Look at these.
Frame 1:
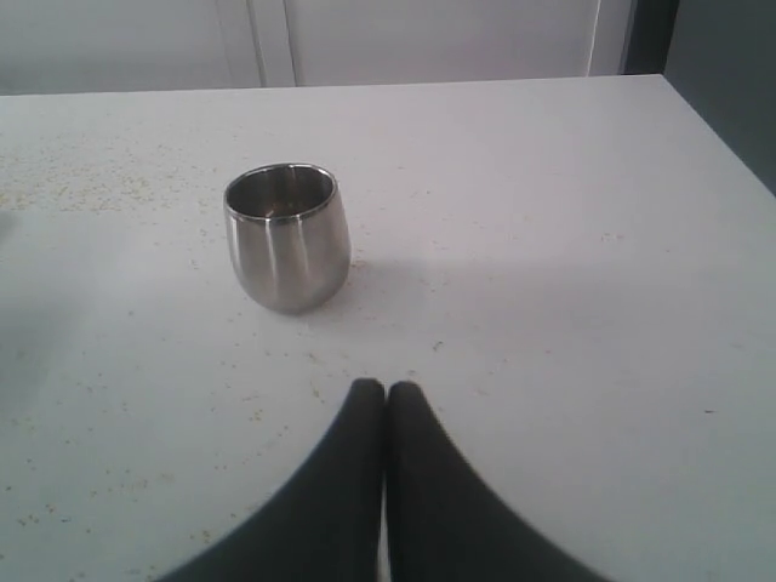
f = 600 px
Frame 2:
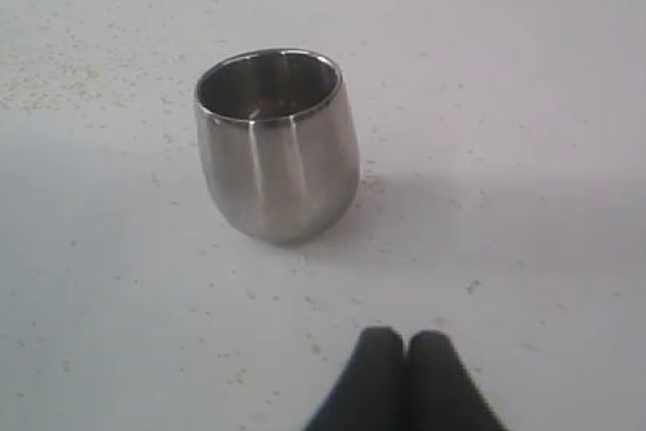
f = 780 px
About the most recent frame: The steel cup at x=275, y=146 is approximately 7.5 cm in width.
